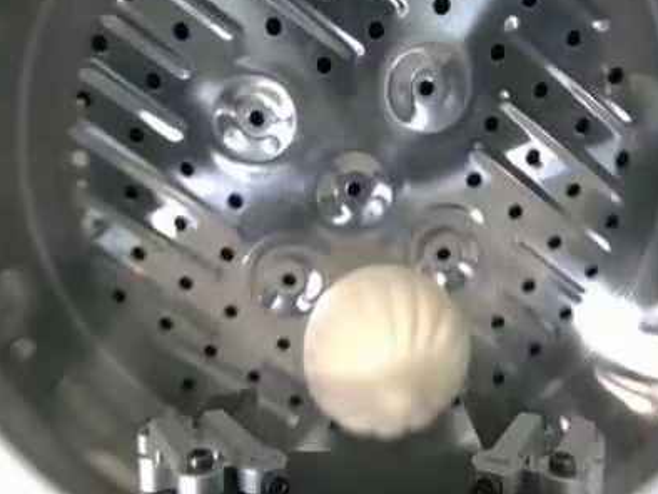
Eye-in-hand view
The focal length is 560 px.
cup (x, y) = no cup in this image
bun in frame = yes
